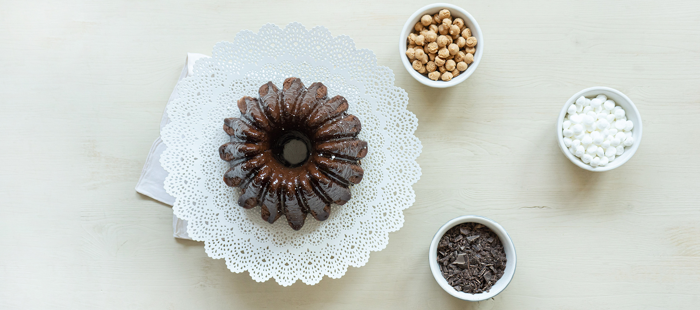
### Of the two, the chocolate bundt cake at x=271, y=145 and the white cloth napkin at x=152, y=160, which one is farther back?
The white cloth napkin is more distant.

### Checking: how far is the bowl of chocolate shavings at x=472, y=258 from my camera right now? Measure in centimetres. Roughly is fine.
Close to 55 cm.

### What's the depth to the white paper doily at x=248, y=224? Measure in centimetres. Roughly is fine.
50 cm or so.

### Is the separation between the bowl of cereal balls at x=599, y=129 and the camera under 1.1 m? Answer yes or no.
yes

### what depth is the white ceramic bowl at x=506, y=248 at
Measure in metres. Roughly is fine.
It's 0.55 m away.

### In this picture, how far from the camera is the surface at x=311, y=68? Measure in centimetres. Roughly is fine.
Its depth is about 50 cm.

